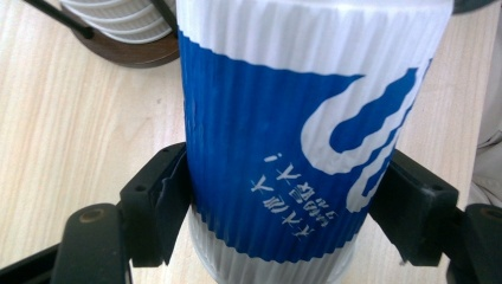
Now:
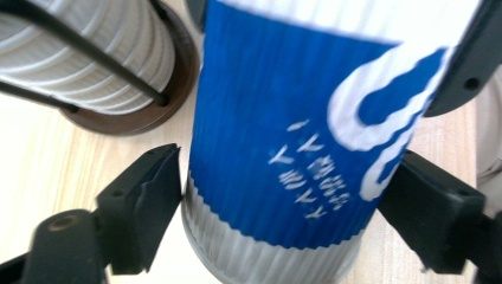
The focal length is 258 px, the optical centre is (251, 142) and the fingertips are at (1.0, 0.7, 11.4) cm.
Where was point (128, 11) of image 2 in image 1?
out of view
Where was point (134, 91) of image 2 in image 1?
[154, 16]
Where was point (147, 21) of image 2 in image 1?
out of view
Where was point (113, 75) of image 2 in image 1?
out of view
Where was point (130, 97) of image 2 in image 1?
[150, 23]
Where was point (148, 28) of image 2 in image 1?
out of view
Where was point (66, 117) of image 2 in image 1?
[80, 43]
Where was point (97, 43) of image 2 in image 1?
out of view
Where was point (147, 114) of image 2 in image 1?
[163, 45]
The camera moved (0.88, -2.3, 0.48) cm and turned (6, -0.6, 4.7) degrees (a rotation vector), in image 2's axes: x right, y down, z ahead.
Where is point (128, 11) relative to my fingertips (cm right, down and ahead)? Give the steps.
In image 1: out of view, so can't triangulate
Depth by eye ≈ 11.8 cm
Right of the camera = (x - centre x) · depth / focal length = (128 - 251) · 11.8 / 258 = -5.6 cm
Down from the camera = (y - centre y) · depth / focal length = (11 - 142) · 11.8 / 258 = -6.0 cm
From the fingertips = (right, down, depth) - fingertips = (-5.6, -6.0, 11.8) - (1.0, 0.7, 11.4) = (-6.6, -6.7, 0.4) cm
Between the fingers? no
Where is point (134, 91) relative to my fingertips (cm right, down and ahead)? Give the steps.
In image 1: (154, 16)
Lens distortion: small
Corrected for the turn = (154, 16) rotated by (-6, 0.6, -4.7) degrees = (153, 56)
Parallax in y = 56 - 91 = -35 px
Pixels from centre = 56 - 142 = -86 px
Depth = (focal length · move down - pixels from centre · move ahead) / parallax = (258 · (-2.3) - (-86) · 0.48) / (-35) = (-593.4 - (-41.28)) / (-35) = -552.12 / (-35) = 15.8 cm
Right of the camera = (x - centre x) · depth / focal length = (134 - 251) · 15.8 / 258 = -7.2 cm
Down from the camera = (y - centre y) · depth / focal length = (91 - 142) · 15.8 / 258 = -3.1 cm
From the fingertips = (right, down, depth) - fingertips = (-7.2, -3.1, 15.8) - (1.0, 0.7, 11.4) = (-8.2, -3.8, 4.4) cm
Between the fingers? no
